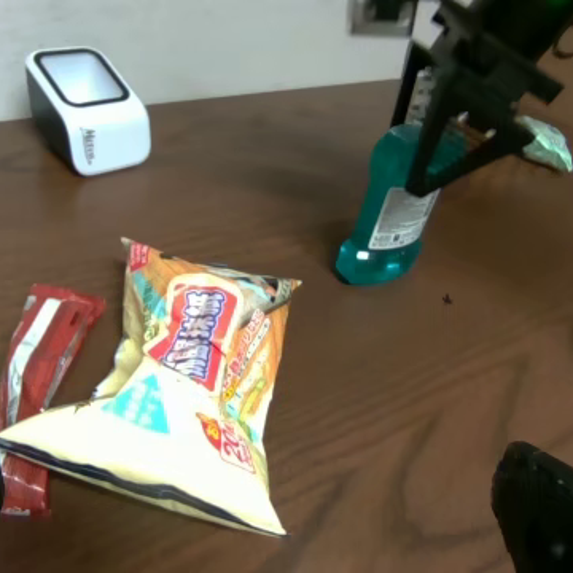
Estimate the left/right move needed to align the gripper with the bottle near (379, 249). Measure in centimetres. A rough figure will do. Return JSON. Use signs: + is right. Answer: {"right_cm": 11}
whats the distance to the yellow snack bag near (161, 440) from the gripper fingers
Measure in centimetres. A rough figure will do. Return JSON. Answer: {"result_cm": 15}
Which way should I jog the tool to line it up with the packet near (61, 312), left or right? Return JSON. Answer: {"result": "left"}
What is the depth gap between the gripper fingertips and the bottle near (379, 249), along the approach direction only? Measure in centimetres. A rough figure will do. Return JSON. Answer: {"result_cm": 32}
